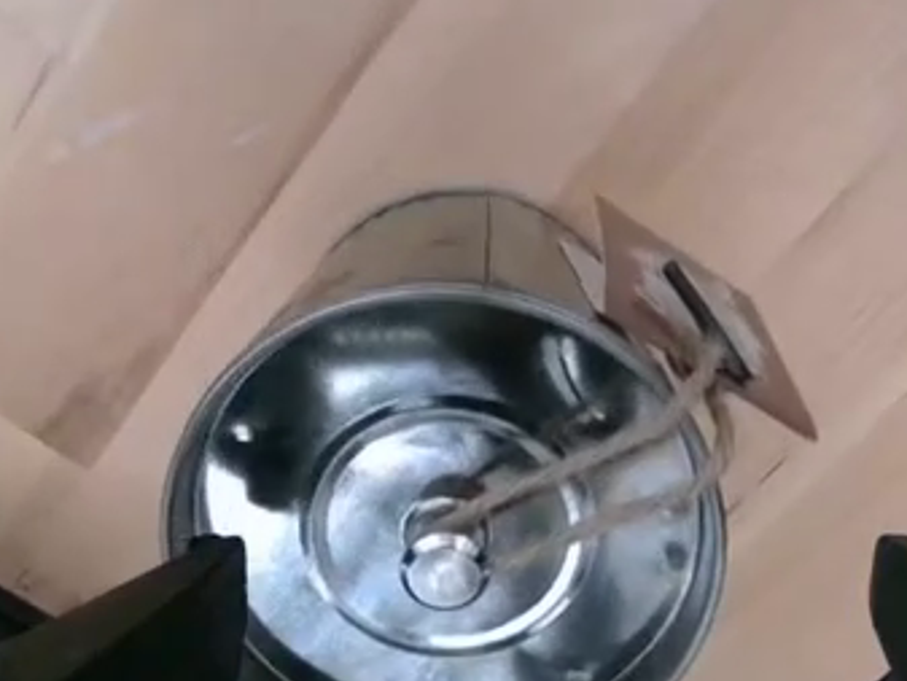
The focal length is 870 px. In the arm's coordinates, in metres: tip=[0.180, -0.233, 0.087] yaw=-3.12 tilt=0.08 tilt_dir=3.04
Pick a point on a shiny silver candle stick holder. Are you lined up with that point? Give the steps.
Shiny silver candle stick holder: pixel (442, 477)
Where the gripper would land: (555, 526)
Error right in the picture ≈ -0.016 m
Error up in the picture ≈ 0.007 m
Picture right, in the arm's axes = (cos(yaw), sin(yaw)) = (cos(-3.12), sin(-3.12)) = (-1.000, -0.022)
Picture up, in the arm's axes = (-sin(yaw), cos(yaw)) = (0.022, -1.000)
Move = error right · picture right + error up · picture up = -0.016 · (-1.000, -0.022) + 0.007 · (0.022, -1.000) = (0.016, -0.007) m
Target = tip + move = (0.180, -0.233) + (0.016, -0.007) = (0.196, -0.240) m
Length of the move = √(0.016² + (-0.007)²) = 0.017 m
Lined up (within 0.02 m)? 0.017 < 0.02, so yes
